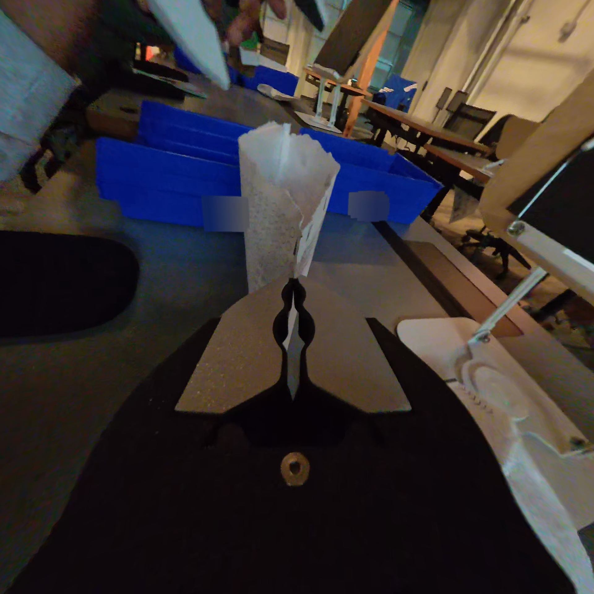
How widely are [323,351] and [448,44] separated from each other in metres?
6.495

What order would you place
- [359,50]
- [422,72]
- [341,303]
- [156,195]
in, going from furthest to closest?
1. [422,72]
2. [359,50]
3. [156,195]
4. [341,303]

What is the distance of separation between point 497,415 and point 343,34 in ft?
4.226

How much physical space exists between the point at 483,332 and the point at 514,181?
178 mm

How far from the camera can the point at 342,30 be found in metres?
0.938

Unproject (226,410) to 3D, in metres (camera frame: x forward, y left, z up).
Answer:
(0.064, 0.018, -0.029)

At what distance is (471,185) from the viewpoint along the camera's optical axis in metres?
1.713

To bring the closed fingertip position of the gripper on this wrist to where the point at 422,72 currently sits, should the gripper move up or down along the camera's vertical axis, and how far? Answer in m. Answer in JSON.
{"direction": "up", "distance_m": 4.372}

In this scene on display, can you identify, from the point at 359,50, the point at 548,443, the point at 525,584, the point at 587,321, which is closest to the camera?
the point at 525,584

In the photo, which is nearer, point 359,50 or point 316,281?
point 316,281

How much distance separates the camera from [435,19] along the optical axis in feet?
15.163

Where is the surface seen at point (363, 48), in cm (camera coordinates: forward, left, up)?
(82.0, -22.0, 81.8)

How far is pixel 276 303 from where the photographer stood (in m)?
0.103

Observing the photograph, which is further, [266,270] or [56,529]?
[266,270]

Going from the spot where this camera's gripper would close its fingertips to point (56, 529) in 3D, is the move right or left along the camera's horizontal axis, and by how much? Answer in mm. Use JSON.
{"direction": "left", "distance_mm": 42}

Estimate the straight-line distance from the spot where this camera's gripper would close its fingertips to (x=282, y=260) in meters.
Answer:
0.017

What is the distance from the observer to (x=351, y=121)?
4765 millimetres

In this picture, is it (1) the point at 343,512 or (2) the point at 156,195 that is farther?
(2) the point at 156,195

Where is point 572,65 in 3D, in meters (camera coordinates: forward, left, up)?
(3.289, -3.632, 3.061)

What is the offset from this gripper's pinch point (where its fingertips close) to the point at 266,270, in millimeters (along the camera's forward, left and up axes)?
(25, 19, 7)

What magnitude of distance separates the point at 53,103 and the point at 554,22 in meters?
6.142

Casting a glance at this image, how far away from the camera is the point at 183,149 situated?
451 mm

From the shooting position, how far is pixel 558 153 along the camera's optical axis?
8.76 inches

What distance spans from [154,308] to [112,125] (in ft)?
1.529

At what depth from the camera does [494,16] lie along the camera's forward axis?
4002 millimetres

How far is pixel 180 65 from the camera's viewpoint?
1.062 meters

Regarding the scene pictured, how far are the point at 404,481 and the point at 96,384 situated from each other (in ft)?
0.760
